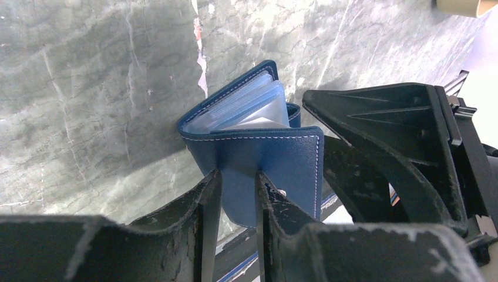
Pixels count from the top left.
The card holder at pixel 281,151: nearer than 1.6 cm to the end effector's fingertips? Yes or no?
No

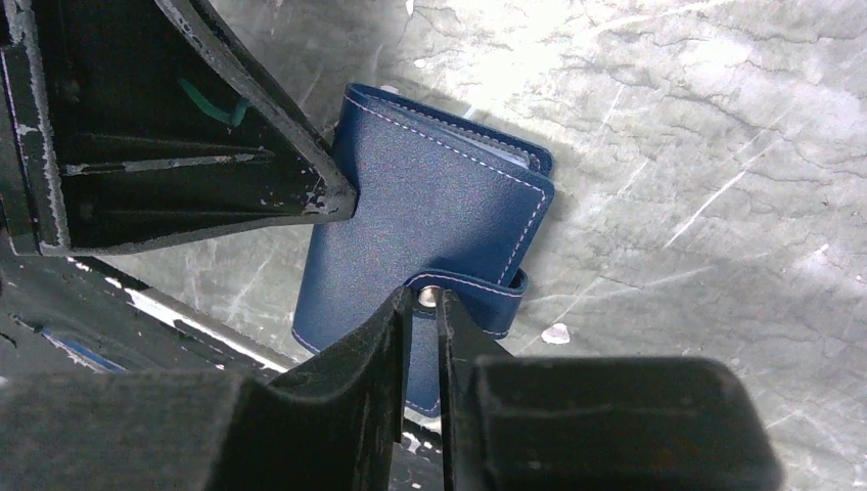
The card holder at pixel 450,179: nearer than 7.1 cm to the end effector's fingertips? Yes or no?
Yes

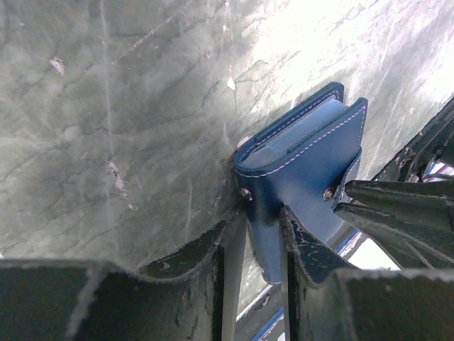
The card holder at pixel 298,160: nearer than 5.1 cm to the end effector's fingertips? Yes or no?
Yes

